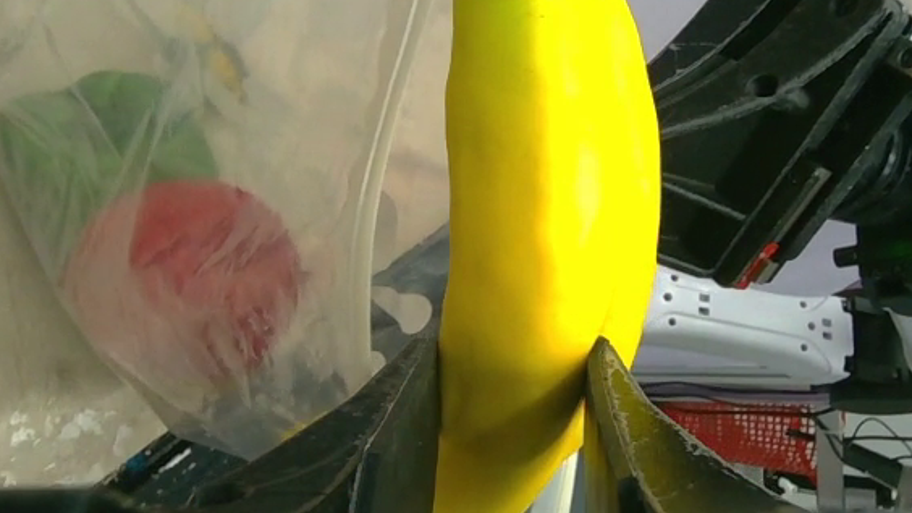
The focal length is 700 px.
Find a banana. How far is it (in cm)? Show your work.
Position in the image: (527, 84)
Endpoints: (450, 217), (605, 223)
Apparent size = √((605 - 450)² + (223 - 217)²) = 155 px
Physical size ≈ 2.9 cm
Depth = focal length × physical size / apparent size = 700 × 2.9 / 155 = 13.1 cm
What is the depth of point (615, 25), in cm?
13.7
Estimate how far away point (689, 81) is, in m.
0.21
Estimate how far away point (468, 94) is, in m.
0.12
